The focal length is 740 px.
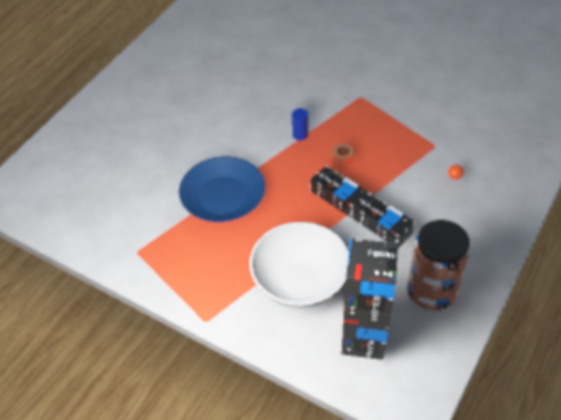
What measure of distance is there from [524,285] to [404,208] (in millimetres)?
765

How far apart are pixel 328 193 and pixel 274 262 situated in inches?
6.87

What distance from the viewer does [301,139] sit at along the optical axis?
1.495 meters

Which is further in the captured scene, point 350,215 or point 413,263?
point 350,215

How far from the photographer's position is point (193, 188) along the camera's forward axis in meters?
1.416

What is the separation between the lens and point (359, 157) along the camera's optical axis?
4.800ft

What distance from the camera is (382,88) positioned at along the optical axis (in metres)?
1.587

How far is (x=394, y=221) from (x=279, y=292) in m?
0.241

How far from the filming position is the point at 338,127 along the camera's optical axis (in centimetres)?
151.8

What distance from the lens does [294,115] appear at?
146.0cm

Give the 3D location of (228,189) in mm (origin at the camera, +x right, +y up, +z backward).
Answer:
(-99, 39, -1418)

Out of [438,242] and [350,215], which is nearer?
[438,242]

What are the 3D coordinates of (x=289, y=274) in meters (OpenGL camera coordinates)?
(0.016, -0.112, -1.290)

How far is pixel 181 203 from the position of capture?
54.09 inches

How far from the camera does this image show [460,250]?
1133 mm

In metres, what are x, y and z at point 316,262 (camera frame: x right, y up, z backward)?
(0.064, -0.092, -1.300)

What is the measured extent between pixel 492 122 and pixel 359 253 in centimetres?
61.6

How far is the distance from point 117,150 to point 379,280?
711 millimetres

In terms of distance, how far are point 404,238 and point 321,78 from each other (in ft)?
1.536

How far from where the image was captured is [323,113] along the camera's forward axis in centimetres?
154.5
